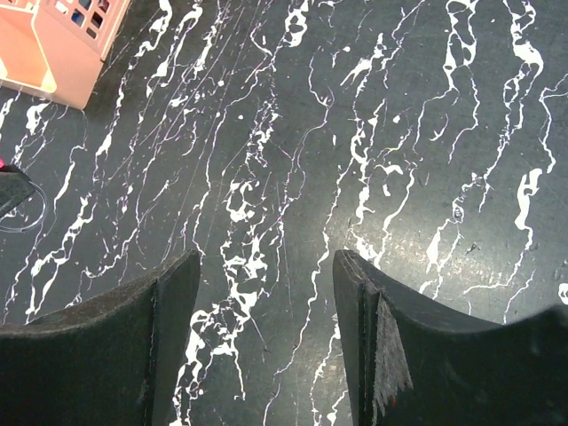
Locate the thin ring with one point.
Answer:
[40,209]

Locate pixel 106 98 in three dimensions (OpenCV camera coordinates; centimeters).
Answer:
(-21.3, -14.1, 41.5)

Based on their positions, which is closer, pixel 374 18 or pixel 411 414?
pixel 411 414

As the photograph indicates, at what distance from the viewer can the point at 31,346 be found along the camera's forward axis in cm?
4.6

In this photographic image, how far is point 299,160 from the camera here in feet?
1.11

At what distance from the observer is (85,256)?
385 millimetres

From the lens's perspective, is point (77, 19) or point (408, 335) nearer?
point (408, 335)

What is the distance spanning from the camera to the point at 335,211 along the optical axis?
1.056 feet

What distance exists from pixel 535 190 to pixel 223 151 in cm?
28.4

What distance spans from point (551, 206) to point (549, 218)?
1.0cm

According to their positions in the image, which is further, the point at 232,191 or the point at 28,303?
the point at 28,303

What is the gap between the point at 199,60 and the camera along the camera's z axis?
39.0 cm

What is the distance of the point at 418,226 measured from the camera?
0.987 feet

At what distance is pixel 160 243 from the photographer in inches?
14.31

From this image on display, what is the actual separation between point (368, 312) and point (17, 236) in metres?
0.47

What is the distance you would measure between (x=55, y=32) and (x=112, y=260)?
0.811 ft

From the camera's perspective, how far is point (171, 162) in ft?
1.24

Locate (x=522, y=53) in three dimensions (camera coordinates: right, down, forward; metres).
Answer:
(0.208, -0.142, 0.302)
